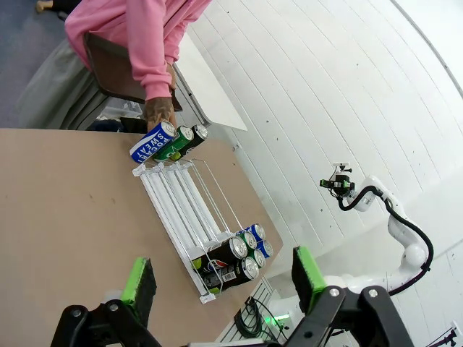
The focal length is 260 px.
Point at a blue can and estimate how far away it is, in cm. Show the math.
Position in the image: (152, 142)
Edges: (146, 134), (159, 149)
Size in pixels = sqrt((159 - 146)**2 + (149 - 134)**2) = 20 px
Physical size ~ 5.1 cm
Distance = focal length * physical size / size in pixels = 260 * 5.1 / 20 = 66.3 cm
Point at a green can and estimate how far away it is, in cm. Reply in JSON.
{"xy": [185, 136], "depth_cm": 69.1}
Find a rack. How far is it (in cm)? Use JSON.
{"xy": [193, 220], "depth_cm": 72.9}
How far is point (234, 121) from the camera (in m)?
1.634
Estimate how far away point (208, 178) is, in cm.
94.6
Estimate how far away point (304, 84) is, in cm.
202.8
